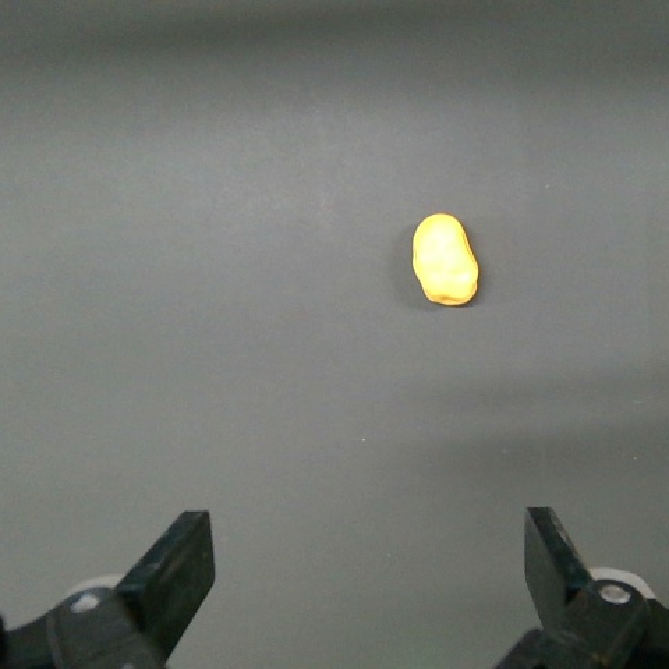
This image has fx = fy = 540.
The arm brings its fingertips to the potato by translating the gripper 5.2 cm right, 10.9 cm up and 39.3 cm forward.
